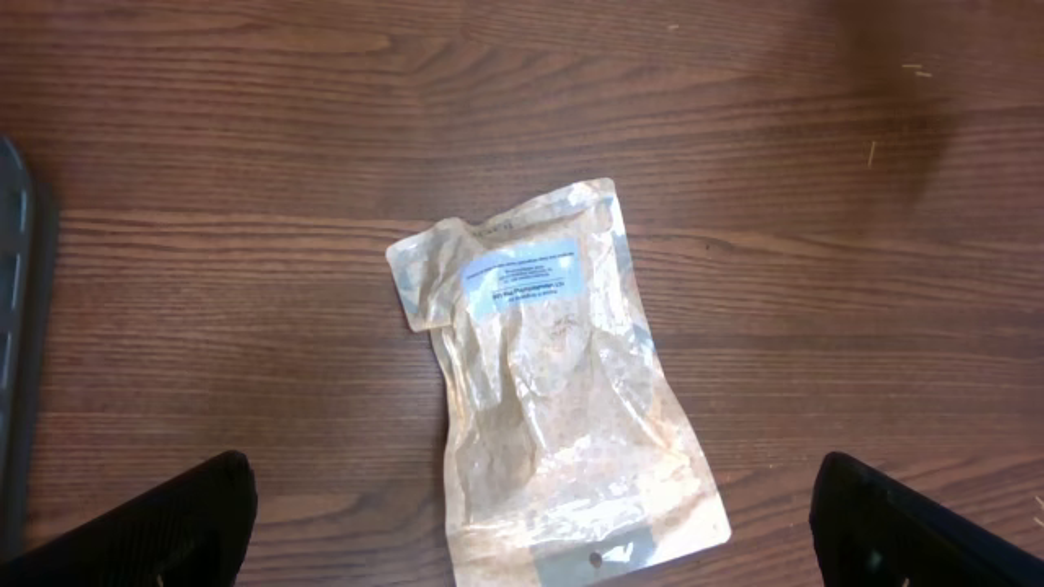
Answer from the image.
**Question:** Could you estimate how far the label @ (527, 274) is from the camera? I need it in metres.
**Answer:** 0.31

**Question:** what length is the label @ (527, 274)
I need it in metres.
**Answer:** 0.07

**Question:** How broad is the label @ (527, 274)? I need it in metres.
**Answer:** 0.03

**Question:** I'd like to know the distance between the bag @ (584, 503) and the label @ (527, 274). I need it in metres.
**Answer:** 0.13

